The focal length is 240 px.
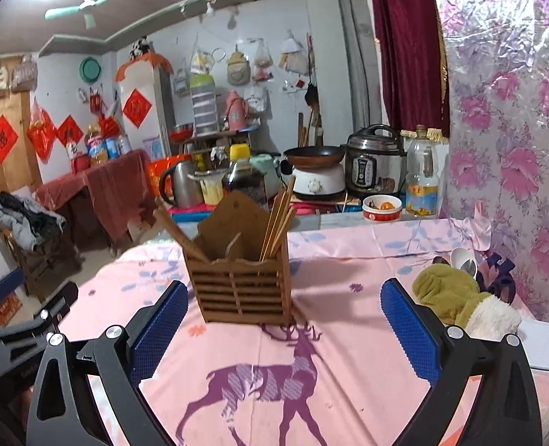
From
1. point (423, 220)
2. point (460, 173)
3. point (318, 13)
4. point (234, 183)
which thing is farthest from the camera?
point (318, 13)

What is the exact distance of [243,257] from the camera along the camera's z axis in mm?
357

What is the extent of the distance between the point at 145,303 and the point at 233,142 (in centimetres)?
198.4

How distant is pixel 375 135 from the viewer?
859 mm

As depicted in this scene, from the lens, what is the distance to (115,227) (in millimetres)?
1590

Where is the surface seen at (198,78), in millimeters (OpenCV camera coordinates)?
(-734, -1355, 1858)

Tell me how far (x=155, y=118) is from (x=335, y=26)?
78.95 inches

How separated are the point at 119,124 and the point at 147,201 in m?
1.284

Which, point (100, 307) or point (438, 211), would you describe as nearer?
point (100, 307)

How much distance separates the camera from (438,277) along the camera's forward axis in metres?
0.291

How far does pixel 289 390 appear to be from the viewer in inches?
8.93

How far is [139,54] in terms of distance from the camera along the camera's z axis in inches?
68.75

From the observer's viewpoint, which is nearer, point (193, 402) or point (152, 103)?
point (193, 402)

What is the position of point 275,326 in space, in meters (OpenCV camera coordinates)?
(0.000, 0.159, 0.339)

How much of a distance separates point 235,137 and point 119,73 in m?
1.673

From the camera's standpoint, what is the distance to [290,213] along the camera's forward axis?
260 millimetres

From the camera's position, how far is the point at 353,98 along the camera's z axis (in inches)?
75.95
